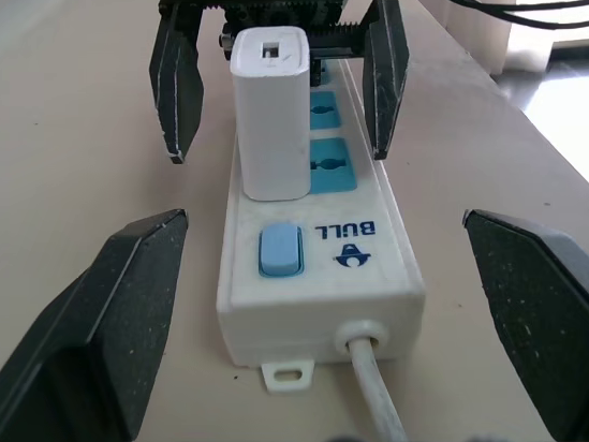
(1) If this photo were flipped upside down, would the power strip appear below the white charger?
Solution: no
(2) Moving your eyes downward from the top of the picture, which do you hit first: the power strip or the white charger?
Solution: the white charger
